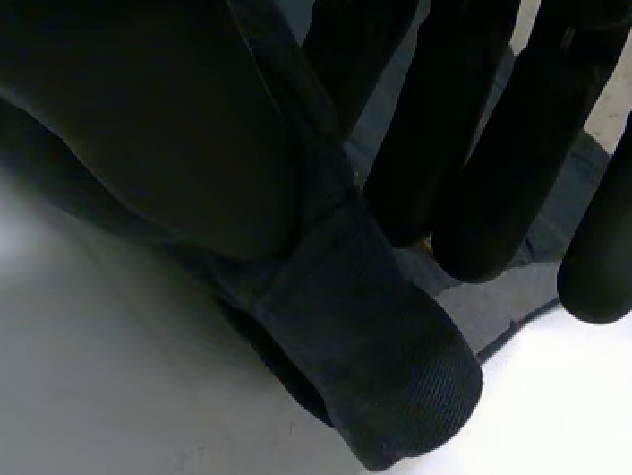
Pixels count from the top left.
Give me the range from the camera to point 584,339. about 31.7 cm
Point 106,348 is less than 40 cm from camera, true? yep
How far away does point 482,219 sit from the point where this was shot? about 12.9 cm
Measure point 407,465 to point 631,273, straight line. about 9.8 cm
